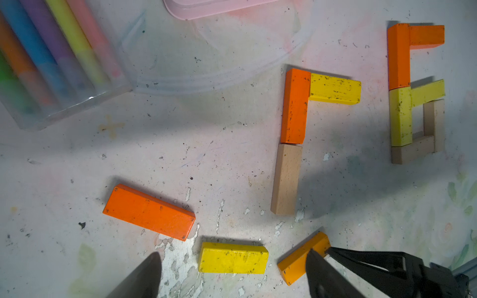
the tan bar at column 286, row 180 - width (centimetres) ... 3.3
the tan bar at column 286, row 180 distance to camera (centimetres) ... 22.0
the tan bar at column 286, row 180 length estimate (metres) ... 0.089
